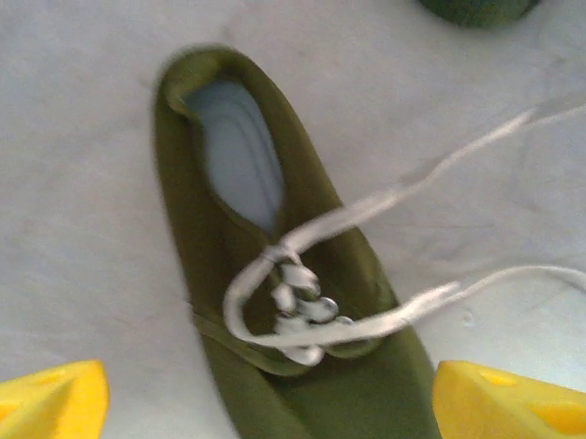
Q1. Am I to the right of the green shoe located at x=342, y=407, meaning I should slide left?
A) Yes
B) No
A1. B)

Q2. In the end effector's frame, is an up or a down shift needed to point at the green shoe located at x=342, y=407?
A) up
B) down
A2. B)

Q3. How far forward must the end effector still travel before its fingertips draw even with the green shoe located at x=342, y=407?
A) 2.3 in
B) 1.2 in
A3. A)

